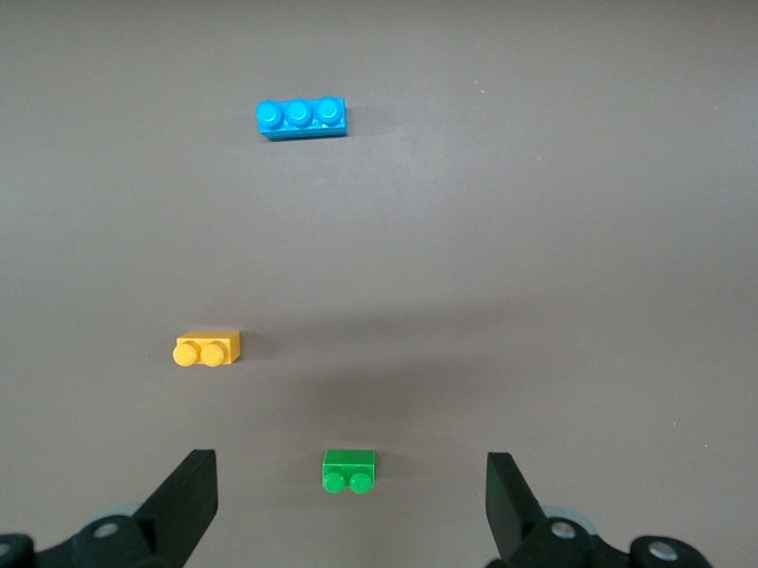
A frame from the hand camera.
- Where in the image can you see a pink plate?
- I don't see the pink plate anywhere in the frame.
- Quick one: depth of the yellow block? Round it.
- 0.52 m
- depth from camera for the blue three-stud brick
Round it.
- 0.49 m
